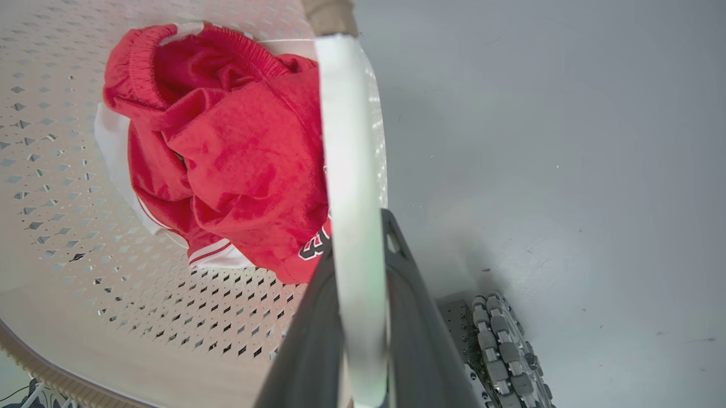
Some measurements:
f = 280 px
farthest of point (x=554, y=373) and point (x=537, y=151)	Point (x=554, y=373)
farthest of point (x=618, y=279) and point (x=596, y=84)	Point (x=618, y=279)
range to point (x=418, y=27)	41.2 centimetres
depth of point (x=411, y=85)	43.5 centimetres
range to point (x=630, y=258)	41.1 centimetres
